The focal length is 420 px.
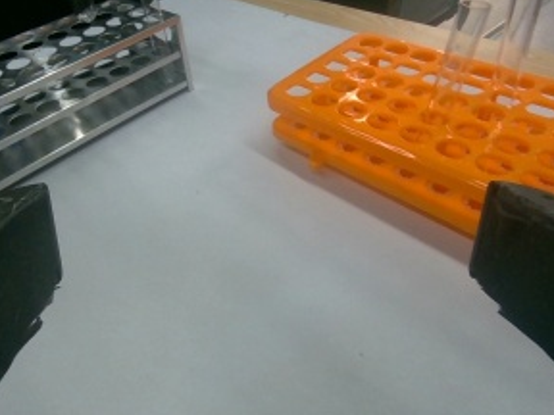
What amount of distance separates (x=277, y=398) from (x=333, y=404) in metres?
0.03

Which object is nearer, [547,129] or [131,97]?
[547,129]

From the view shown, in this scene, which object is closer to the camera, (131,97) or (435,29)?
(131,97)

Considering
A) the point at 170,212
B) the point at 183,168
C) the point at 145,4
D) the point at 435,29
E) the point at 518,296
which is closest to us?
the point at 518,296

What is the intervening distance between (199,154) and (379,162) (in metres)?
0.14

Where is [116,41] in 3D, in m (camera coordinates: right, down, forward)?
(-0.130, -0.135, 0.324)

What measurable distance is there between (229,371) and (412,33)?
1.502ft

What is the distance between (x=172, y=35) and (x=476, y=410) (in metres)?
0.36

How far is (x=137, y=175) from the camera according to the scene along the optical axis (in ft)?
1.04

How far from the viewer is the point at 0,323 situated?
0.06m

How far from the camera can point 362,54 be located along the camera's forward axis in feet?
1.12

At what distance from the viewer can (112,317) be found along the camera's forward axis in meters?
0.23

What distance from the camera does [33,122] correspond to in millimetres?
301

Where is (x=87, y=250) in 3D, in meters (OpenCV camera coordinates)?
(-0.125, 0.029, 0.264)

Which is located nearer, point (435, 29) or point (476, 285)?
point (476, 285)

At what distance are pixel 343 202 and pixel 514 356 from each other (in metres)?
0.13

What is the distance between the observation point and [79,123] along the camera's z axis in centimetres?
33.6

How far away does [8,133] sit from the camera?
0.957ft

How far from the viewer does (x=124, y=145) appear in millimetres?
345

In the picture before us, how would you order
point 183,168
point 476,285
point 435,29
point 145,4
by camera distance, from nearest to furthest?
1. point 476,285
2. point 183,168
3. point 145,4
4. point 435,29

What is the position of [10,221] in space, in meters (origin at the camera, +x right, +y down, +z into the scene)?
(-0.046, 0.003, 0.067)

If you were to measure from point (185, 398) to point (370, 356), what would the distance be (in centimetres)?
9.2

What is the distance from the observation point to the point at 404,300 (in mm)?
234
